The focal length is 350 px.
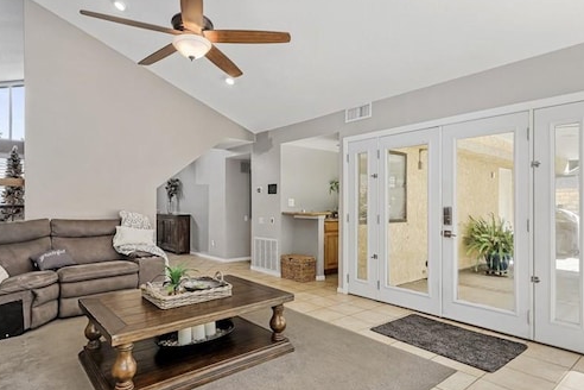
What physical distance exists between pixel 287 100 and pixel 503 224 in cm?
320

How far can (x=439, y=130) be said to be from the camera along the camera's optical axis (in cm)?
413

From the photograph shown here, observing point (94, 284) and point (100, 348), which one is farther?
point (94, 284)

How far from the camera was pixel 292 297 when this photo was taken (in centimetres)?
297

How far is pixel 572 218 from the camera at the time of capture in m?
3.27

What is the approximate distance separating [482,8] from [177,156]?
4542 millimetres

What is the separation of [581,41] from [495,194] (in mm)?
1474

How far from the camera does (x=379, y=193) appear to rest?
471 centimetres

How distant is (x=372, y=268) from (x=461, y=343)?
1.55 metres

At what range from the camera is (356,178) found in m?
5.02

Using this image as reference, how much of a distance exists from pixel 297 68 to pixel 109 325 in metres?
3.58

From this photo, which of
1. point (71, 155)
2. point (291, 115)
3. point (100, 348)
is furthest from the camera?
point (291, 115)

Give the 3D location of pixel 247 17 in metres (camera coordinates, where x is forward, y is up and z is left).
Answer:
(3.76, 1.90, 0.49)

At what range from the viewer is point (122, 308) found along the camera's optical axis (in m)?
2.49

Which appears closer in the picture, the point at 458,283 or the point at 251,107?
the point at 458,283

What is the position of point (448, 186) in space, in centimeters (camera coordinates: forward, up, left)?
(406, 10, -172)

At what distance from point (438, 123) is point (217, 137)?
11.9 ft

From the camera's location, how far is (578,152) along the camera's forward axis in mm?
3240

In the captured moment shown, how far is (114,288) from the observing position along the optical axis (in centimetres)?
409

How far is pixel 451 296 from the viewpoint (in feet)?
13.1

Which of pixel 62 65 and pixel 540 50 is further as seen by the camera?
pixel 62 65

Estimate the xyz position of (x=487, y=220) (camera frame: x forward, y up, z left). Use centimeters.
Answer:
(385, -27, -203)

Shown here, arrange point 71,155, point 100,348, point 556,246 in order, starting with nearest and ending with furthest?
1. point 100,348
2. point 556,246
3. point 71,155
